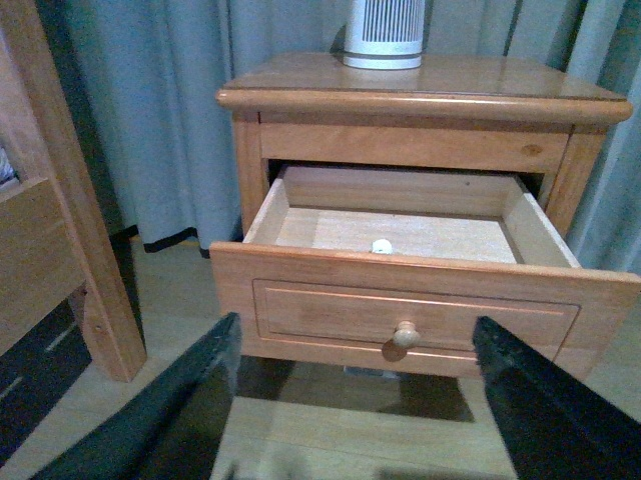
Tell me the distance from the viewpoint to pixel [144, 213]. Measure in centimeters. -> 96.9 centimeters.
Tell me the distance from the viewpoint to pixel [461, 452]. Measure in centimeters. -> 60.8 centimeters.
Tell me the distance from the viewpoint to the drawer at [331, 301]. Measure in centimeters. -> 37.7 centimeters.
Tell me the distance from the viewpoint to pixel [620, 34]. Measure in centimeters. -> 68.8 centimeters.
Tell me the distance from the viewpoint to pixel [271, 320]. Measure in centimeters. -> 39.7 centimeters.
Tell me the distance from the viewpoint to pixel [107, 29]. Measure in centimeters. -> 74.8 centimeters.
